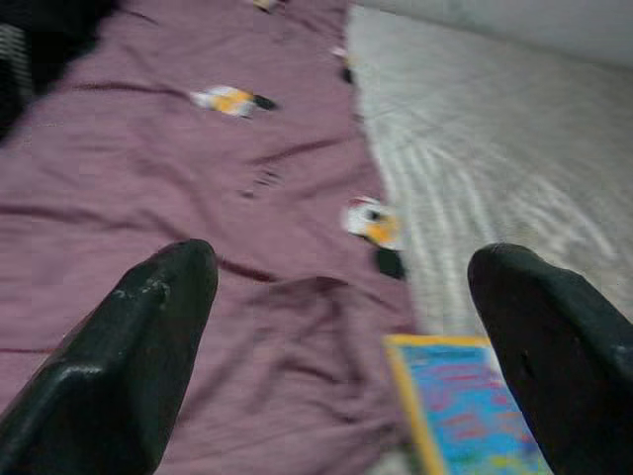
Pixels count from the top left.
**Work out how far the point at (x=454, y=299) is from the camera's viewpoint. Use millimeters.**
488 mm

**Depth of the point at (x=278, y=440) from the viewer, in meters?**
0.285 m

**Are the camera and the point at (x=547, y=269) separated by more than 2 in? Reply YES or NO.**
YES

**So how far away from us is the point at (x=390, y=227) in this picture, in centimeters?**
53.4 cm

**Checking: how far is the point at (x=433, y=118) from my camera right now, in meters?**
0.812 m

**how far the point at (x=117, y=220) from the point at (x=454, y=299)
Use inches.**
15.6 in

